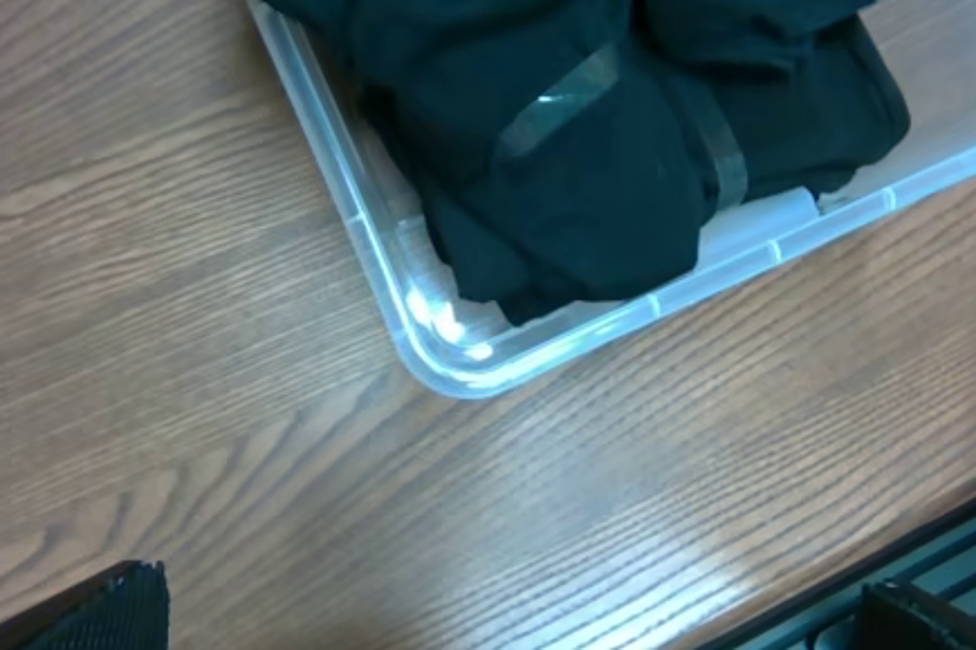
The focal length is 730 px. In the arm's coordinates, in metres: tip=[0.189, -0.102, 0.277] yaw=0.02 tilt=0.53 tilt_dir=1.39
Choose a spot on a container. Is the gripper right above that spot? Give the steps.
Container: at (950, 21)
Where the gripper would land: (448, 446)
Offset right in the image ≈ 0.206 m
Offset up in the image ≈ 0.187 m
Image right, in the arm's axes = (cos(yaw), sin(yaw)) = (cos(0.02), sin(0.02)) = (1.000, 0.020)
Image up, in the arm's axes = (-sin(yaw), cos(yaw)) = (-0.020, 1.000)
Move = offset right × image right + offset up × image up = 0.206 × (1.000, 0.020) + 0.187 × (-0.020, 1.000) = (0.202, 0.191) m
Target = tip + move = (0.189, -0.102) + (0.202, 0.191) = (0.391, 0.089) m
Length of the move = √(0.202² + 0.191²) = 0.278 m
Lined up (within 0.02 m)? 0.278 ≥ 0.02, so no
